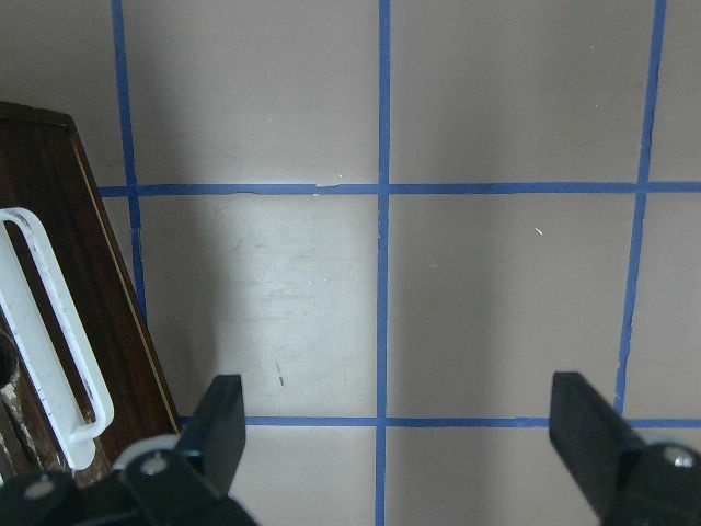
From where the picture was taken, the white bar handle is about 35.0 cm away.
Measured against the claw, the white bar handle lies left.
